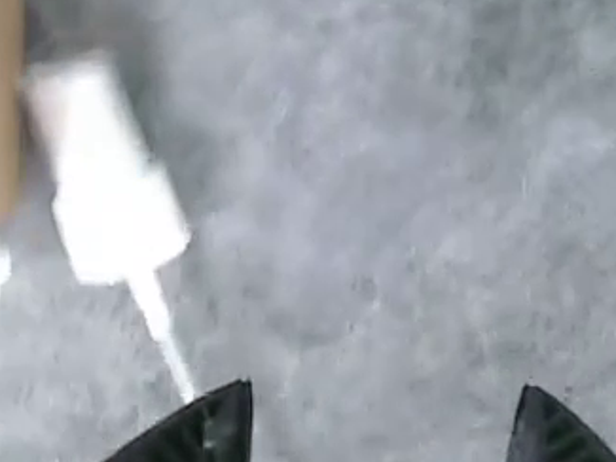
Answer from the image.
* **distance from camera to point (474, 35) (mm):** 166
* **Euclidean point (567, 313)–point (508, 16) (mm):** 65
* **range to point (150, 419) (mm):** 200
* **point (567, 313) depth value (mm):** 185
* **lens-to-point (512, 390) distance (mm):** 193
